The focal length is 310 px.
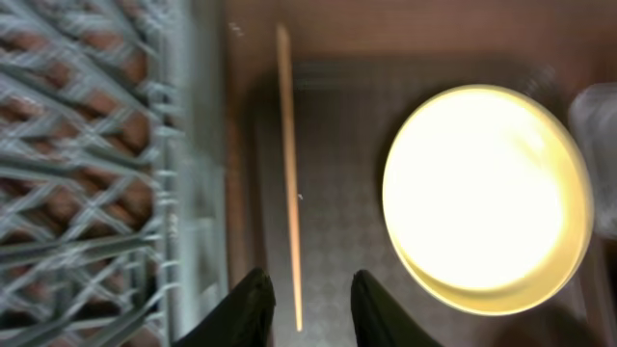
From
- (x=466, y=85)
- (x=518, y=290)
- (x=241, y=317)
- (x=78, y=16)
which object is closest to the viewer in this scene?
(x=241, y=317)

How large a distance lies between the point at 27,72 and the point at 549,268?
0.445 meters

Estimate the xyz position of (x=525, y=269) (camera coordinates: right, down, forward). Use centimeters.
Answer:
(18.6, 8.3, 26.9)

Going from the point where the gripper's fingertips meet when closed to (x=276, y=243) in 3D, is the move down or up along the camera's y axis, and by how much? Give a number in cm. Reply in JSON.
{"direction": "down", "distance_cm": 2.1}

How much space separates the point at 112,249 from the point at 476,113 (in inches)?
12.24

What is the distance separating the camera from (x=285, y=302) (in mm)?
244

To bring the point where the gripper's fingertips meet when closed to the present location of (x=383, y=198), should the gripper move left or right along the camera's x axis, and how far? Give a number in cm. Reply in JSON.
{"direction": "right", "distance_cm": 5.8}

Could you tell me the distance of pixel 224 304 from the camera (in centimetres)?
7.0

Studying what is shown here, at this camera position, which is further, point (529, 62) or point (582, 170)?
point (529, 62)

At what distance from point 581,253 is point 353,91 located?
0.785 feet

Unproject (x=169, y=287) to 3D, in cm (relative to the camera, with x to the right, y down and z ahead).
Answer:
(-10.2, 8.2, 22.3)

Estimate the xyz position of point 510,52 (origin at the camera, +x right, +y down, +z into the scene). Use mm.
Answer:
(193, -117, 300)

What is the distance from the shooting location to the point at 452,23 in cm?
29.7

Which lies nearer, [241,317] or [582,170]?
[241,317]

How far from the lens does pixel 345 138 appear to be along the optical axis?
26.6 cm

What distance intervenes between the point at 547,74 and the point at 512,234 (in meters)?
0.160

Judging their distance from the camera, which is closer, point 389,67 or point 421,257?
point 421,257

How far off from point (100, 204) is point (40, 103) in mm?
92

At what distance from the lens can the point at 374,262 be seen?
0.257 meters

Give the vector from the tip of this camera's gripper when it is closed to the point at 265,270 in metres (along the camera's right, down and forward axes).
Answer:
(-0.035, 0.042, 0.150)

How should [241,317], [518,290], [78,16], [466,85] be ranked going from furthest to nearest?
1. [466,85]
2. [518,290]
3. [78,16]
4. [241,317]

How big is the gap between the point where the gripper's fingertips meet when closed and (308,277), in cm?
16.1

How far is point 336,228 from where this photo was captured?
0.841 ft

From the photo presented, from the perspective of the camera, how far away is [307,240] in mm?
252

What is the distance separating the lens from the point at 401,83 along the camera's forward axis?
27.9 centimetres

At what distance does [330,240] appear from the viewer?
25.4 cm

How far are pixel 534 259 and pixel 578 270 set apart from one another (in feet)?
0.157
